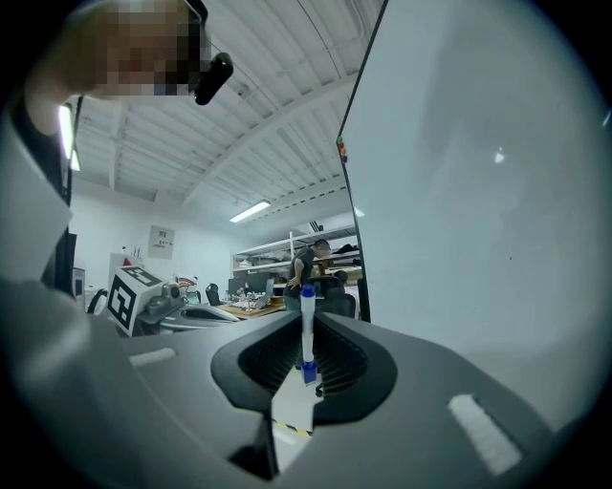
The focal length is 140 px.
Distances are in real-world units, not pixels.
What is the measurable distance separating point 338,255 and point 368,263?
1823 mm

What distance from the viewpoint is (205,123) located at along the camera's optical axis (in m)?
1.192

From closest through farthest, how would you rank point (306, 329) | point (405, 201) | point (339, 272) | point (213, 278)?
point (306, 329) < point (405, 201) < point (339, 272) < point (213, 278)

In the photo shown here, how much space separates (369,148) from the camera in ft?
1.078

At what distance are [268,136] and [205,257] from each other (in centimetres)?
280.0

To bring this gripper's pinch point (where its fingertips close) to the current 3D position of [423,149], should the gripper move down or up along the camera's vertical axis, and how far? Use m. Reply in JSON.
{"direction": "up", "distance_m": 0.209}

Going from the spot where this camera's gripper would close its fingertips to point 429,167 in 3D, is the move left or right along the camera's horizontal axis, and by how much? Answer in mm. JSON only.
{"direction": "right", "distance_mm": 204}

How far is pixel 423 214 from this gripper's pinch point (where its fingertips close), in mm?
251

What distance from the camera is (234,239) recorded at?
12.296ft

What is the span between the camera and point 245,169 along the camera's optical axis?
2116 mm

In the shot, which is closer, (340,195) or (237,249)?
(340,195)

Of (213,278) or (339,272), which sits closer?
(339,272)

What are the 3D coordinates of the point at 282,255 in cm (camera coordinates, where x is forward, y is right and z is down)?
(475.2, -81.2, 42.5)

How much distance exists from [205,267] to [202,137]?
2.599 m

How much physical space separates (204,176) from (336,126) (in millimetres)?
2116

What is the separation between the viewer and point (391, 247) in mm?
302

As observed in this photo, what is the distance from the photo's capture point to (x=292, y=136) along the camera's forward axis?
1.623m

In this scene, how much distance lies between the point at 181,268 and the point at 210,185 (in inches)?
68.49

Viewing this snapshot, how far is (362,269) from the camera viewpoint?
1.419ft

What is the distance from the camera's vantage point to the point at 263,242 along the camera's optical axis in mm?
4390

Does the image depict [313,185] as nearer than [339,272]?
No

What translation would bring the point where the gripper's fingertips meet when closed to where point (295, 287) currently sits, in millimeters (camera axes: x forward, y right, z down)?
(1480, -127, 449)

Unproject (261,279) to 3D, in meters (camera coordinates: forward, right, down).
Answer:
(2.495, -0.819, 0.663)

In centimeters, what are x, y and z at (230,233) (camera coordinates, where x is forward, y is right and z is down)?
(364.5, -206.4, -25.4)

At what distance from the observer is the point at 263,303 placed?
74.51 inches

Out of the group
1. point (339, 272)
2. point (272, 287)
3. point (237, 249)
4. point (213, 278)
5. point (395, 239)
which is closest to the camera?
point (395, 239)

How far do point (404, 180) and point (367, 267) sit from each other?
260mm
